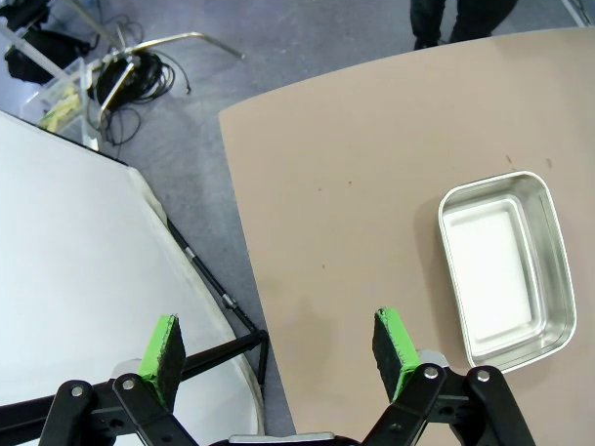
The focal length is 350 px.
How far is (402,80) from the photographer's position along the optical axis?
15.44 inches

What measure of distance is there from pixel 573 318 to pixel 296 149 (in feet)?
1.160

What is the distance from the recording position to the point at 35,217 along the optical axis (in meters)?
0.695

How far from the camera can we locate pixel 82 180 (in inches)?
39.43

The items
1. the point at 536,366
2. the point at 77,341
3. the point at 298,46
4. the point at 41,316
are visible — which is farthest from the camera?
the point at 298,46

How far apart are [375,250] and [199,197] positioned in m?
1.105

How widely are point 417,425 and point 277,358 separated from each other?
306mm

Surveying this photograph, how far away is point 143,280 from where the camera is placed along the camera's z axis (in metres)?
0.999

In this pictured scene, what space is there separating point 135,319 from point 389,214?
76.1 centimetres

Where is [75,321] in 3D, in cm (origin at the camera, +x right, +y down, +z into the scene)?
(-47.4, 21.0, 63.5)

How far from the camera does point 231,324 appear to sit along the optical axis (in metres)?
1.243

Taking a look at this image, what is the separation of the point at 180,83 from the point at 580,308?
1.627m

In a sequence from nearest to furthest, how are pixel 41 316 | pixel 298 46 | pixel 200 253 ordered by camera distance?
pixel 41 316, pixel 200 253, pixel 298 46

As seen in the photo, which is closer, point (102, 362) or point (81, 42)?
point (102, 362)

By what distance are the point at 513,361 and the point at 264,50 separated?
1491mm

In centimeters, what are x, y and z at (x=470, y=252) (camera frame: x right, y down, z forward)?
(18.4, 3.1, 34.7)

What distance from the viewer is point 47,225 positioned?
720mm

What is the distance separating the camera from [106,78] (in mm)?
1465

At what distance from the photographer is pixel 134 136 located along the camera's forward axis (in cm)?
147.0

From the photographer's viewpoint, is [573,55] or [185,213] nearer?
[573,55]

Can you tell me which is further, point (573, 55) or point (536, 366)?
point (573, 55)

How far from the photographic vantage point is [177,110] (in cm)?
144.9

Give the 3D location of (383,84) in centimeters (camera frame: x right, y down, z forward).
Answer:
(10.3, -16.6, 39.5)
